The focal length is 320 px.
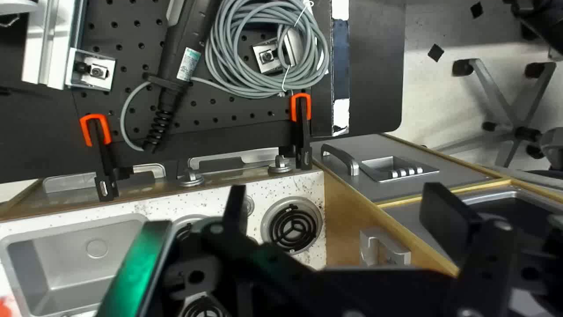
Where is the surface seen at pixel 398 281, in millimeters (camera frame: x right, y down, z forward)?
(32, 33, 88)

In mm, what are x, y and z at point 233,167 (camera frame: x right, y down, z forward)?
(-104, 17, 696)

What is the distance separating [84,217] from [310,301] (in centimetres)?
62.7

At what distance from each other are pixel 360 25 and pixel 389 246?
0.302m

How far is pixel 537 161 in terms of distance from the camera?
139.6 cm

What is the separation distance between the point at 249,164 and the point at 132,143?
31.7 cm

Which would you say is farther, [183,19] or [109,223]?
[109,223]

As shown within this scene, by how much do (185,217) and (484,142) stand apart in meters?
1.329

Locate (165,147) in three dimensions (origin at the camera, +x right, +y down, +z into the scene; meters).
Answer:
(-0.155, -0.016, 0.433)

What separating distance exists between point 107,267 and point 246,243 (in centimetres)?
71.9

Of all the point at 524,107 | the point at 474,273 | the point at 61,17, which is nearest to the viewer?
the point at 474,273

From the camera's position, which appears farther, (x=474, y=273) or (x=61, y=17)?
(x=61, y=17)

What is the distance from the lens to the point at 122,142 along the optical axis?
0.421 meters

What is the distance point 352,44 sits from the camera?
45.2 centimetres

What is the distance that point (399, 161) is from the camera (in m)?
0.680

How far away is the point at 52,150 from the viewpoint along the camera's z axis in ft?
1.337

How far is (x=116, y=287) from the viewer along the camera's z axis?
0.271 feet

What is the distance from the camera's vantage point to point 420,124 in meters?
1.302

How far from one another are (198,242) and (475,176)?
597mm

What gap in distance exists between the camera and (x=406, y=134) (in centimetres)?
129.6

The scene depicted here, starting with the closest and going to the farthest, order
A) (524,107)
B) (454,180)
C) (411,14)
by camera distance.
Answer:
(454,180)
(411,14)
(524,107)

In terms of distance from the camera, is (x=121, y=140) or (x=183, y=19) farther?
(x=121, y=140)

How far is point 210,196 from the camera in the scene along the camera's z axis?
628 mm
